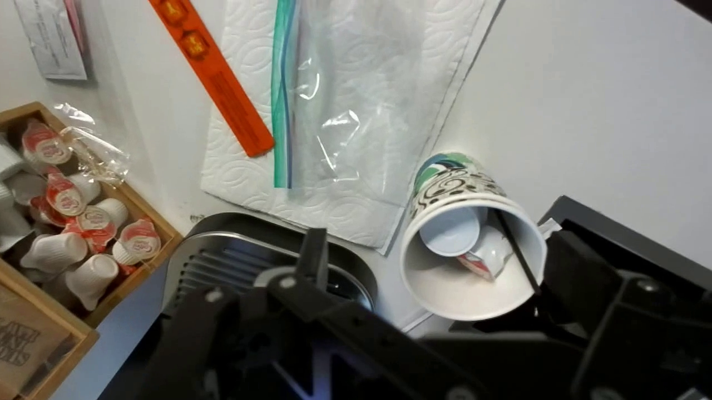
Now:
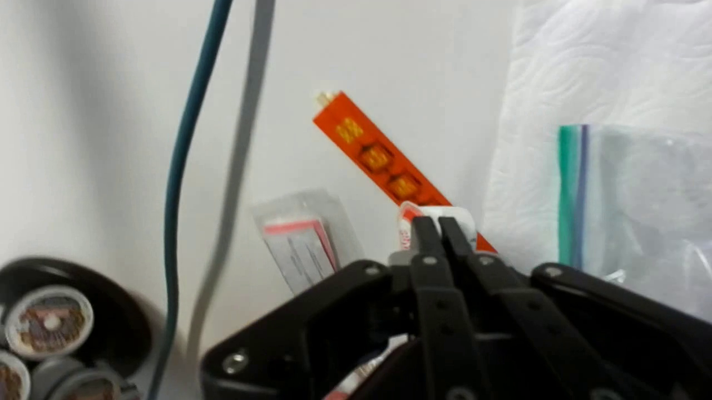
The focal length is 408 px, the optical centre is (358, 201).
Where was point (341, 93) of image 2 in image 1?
out of view
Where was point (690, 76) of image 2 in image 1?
out of view
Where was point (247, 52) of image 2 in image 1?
out of view
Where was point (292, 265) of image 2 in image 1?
[38, 34]
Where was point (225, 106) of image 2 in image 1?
out of view
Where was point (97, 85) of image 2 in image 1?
out of view
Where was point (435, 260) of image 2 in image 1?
on the gripper
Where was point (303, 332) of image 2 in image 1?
on the gripper
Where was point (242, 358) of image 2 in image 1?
on the gripper
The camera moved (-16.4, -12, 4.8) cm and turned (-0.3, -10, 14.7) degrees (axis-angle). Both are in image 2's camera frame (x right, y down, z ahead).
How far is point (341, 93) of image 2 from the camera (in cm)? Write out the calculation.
In image 1: out of view, so can't triangulate
Depth ≈ 24.8 cm
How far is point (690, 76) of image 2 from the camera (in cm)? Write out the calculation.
In image 1: out of view, so can't triangulate
Depth ≈ 22.0 cm
